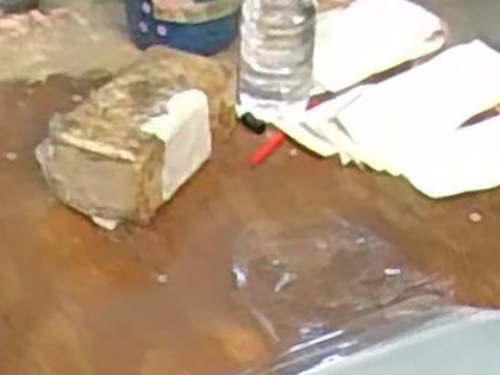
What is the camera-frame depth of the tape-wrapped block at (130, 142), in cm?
90.6
